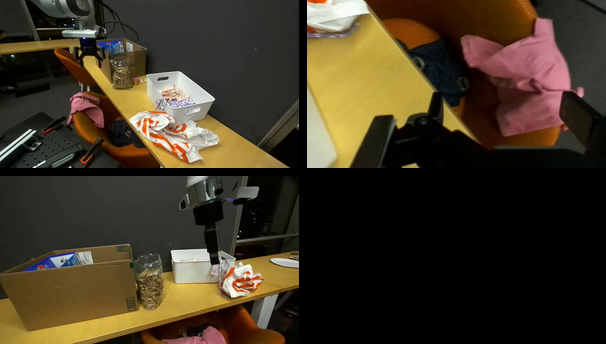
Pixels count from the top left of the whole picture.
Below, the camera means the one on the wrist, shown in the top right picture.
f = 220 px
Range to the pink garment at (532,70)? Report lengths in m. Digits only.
0.412
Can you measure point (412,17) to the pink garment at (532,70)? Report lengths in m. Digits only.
0.472
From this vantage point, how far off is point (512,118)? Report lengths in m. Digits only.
0.476
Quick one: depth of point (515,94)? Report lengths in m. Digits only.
0.476
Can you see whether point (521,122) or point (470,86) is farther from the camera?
point (470,86)
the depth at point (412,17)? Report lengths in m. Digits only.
0.724
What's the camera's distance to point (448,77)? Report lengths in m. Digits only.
0.710
